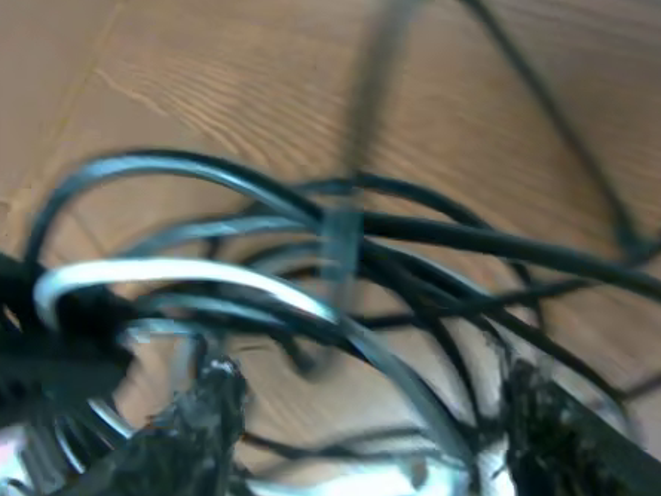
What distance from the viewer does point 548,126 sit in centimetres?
32.5

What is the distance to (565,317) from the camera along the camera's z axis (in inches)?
11.52

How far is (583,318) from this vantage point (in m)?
0.286

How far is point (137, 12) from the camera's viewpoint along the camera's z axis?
0.751 m

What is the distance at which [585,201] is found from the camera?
0.985 ft

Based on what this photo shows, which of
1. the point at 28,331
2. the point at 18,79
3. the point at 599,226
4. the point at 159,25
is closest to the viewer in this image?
the point at 28,331

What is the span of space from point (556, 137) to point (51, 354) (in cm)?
31.8

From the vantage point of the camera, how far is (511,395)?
0.084m

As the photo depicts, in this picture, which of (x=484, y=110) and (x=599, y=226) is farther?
(x=484, y=110)

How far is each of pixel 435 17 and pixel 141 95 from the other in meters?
0.443

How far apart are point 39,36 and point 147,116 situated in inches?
10.17

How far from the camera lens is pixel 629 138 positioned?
0.959 ft

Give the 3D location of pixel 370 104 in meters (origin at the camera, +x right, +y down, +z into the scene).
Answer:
(0.036, -0.128, 0.425)

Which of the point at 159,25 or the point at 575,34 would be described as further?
the point at 159,25

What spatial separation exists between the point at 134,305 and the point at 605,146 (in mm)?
297

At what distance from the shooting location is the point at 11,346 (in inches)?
4.27

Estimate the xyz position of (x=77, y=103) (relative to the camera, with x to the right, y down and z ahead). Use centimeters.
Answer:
(-40.7, -23.5, 79.8)

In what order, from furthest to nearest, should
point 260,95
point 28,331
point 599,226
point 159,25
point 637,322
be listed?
point 159,25, point 260,95, point 599,226, point 637,322, point 28,331

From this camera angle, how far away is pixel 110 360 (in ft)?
0.405

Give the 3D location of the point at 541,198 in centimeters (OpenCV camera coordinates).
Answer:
(14.4, -3.4, 31.8)

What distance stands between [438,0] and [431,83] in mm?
81

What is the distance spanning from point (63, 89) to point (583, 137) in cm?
79.2

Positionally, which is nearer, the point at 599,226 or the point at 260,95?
the point at 599,226
